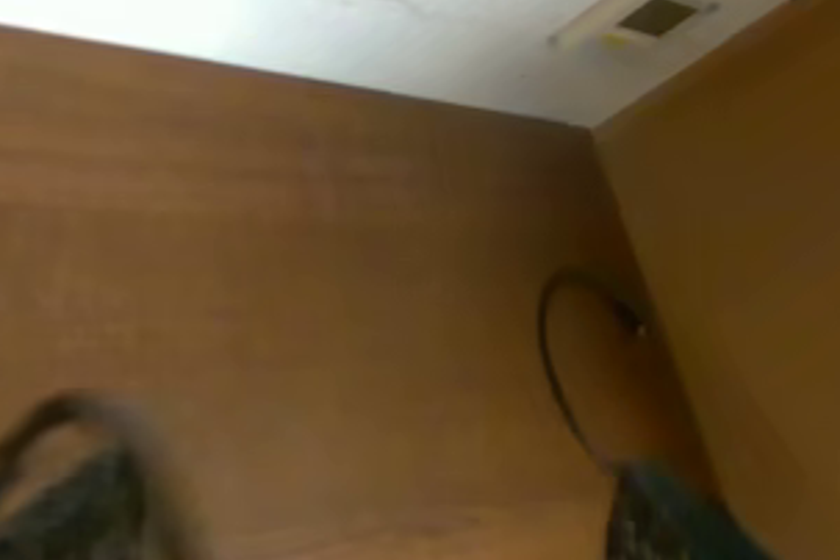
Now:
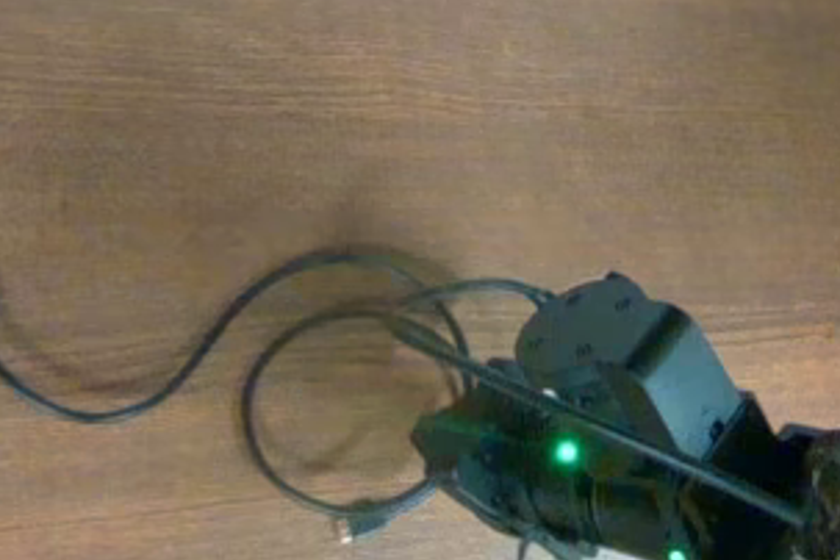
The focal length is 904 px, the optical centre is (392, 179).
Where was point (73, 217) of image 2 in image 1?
out of view
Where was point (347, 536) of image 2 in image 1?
out of view
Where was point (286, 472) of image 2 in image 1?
out of view
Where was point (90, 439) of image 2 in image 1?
out of view
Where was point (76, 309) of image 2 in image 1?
out of view
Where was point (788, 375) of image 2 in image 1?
out of view
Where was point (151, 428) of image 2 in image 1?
out of view
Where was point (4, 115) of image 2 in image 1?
out of view
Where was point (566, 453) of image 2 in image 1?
out of view
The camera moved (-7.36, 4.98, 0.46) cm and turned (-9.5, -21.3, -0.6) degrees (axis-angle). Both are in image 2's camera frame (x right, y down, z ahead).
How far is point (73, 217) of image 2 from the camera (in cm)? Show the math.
In image 1: out of view, so can't triangulate
Estimated depth ≈ 52.1 cm
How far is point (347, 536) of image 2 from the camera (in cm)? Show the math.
In image 1: out of view, so can't triangulate
Estimated depth ≈ 51.6 cm
